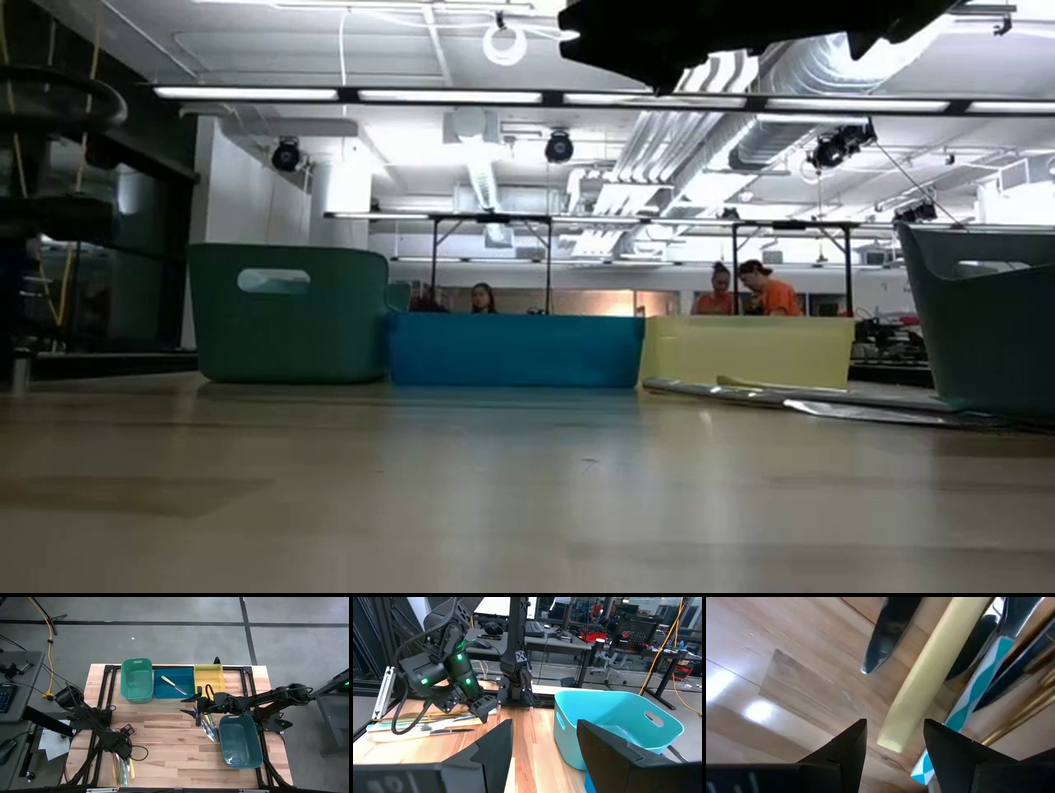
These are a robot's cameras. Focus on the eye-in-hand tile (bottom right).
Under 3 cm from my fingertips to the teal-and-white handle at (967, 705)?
no
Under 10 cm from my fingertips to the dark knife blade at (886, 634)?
yes
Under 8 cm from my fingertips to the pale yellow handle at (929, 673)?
yes
